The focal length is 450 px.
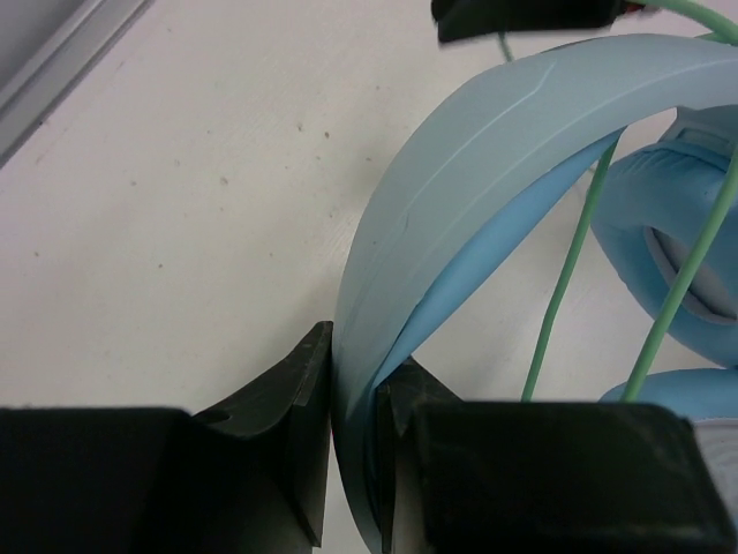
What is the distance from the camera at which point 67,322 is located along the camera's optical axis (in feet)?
1.328

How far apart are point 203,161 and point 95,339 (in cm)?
19.2

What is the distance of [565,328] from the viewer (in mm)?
458

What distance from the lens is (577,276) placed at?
46.1 cm

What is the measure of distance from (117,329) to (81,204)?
11.9 centimetres

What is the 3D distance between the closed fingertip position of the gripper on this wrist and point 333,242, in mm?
292

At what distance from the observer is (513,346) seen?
0.451m

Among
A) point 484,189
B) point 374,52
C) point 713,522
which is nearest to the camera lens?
point 713,522

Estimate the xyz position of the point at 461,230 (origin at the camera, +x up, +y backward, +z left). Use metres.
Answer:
(0.010, -0.089, -0.018)

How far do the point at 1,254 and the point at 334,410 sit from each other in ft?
1.444

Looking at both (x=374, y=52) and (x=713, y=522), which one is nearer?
(x=713, y=522)

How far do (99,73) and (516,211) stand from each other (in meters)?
0.465

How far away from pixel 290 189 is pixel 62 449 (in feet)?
1.367

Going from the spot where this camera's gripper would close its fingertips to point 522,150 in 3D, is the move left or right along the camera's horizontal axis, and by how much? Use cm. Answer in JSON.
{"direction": "right", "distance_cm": 3.5}

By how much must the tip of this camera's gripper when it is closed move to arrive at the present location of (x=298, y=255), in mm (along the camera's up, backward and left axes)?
(43, -281, 65)

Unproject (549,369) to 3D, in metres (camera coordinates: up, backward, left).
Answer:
(-0.088, -0.454, -0.179)

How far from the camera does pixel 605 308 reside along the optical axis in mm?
463

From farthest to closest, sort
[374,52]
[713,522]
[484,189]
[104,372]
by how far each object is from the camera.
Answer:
1. [374,52]
2. [104,372]
3. [484,189]
4. [713,522]

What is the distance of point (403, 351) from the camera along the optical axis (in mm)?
98

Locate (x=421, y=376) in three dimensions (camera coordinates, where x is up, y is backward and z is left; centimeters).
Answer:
(-2.0, -9.5, -1.0)

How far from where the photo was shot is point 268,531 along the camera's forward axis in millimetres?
64

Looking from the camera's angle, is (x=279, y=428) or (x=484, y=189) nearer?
(x=279, y=428)

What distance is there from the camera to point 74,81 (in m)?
0.420

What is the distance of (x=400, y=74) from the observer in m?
0.447

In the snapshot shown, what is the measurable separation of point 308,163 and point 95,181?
197 millimetres

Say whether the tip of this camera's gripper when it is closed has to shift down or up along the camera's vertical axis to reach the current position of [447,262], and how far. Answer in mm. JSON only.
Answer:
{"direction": "up", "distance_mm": 21}

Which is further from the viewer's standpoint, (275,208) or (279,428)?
(275,208)
